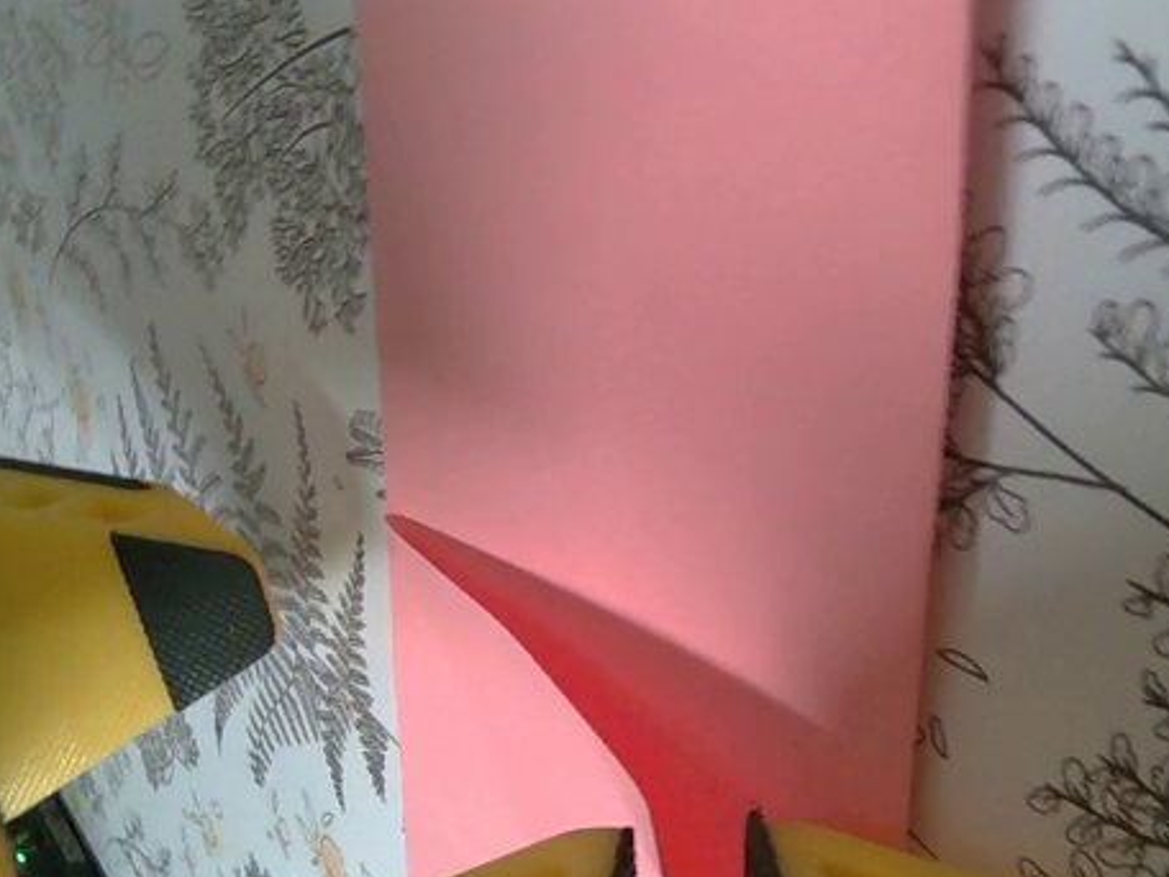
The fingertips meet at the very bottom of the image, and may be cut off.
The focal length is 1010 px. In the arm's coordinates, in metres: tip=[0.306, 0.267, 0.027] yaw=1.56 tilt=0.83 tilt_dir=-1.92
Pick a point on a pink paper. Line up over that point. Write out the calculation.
Pink paper: at (665, 98)
Going straight down, the gripper lands at: (798, 811)
Gap right in the image: about -0.016 m
Gap up in the image: about 0.072 m
Image right, in the arm's axes = (cos(yaw), sin(yaw)) = (cos(1.56), sin(1.56)) = (0.011, 1.000)
Image up, in the arm's axes = (-sin(yaw), cos(yaw)) = (-1.000, 0.011)
Move = gap right * image right + gap up * image up = -0.016 * (0.011, 1.000) + 0.072 * (-1.000, 0.011) = (-0.072, -0.015) m
Goal = tip + move = (0.306, 0.267) + (-0.072, -0.015) = (0.234, 0.252) m
Distance to move = sqrt((-0.072)^2 + (-0.015)^2) = 0.074 m
Lined up before moving (within 0.02 m)? 0.074 >= 0.02, so no
